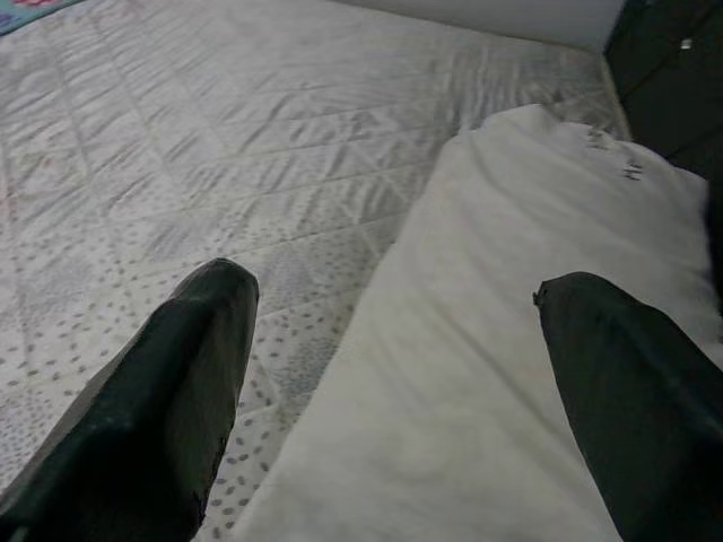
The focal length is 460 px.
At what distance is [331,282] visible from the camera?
54.0 cm

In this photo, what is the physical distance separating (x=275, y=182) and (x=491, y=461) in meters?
0.495

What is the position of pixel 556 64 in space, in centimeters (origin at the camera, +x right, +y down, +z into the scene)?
(44.0, -46.7, 104.9)

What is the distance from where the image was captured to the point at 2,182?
1.961 ft

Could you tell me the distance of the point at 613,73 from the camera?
1003 millimetres

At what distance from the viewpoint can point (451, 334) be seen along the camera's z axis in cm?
31.5

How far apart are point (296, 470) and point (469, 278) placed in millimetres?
180

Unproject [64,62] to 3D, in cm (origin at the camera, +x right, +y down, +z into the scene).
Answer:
(-54.6, -37.7, 83.7)

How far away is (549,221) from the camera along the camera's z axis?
40.4cm

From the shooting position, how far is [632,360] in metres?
0.072

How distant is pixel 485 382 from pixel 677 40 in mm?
793

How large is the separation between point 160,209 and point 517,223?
0.441 m

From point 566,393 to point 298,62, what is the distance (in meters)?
0.973

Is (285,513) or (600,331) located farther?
(285,513)

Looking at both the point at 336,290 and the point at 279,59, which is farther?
the point at 279,59

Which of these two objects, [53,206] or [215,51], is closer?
[53,206]

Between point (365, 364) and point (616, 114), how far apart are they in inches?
33.84

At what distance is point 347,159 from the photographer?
0.716m

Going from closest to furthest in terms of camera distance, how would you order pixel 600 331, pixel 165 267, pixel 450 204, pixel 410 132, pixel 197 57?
pixel 600 331
pixel 450 204
pixel 165 267
pixel 410 132
pixel 197 57

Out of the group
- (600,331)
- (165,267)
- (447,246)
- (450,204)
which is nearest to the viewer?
(600,331)

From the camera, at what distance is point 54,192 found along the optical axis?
0.595 meters

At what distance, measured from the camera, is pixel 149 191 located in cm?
61.3

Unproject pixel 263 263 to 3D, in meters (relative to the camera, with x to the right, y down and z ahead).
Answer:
(-0.119, -0.006, 0.545)
